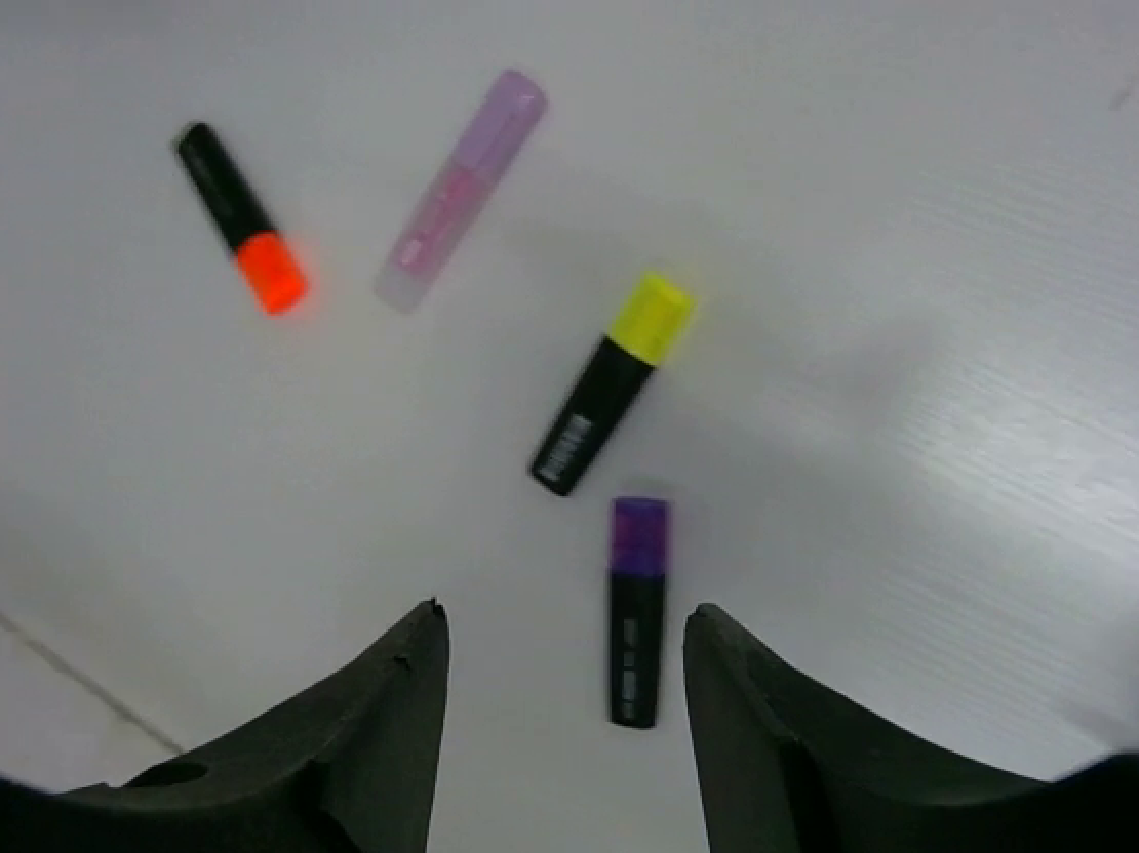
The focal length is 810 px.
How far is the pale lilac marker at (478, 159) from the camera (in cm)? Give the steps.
Physical span ≈ 12.0 cm
Opposite edges: (387, 303), (530, 80)
Span in the image = √((530 - 387)² + (303 - 80)²) = 265 px
Distance from the camera = focal length · physical span / span in the image = 810 · 12.0 / 265 = 36.7 cm
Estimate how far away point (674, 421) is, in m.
0.353
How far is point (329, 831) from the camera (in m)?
0.076
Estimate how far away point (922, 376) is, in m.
0.317
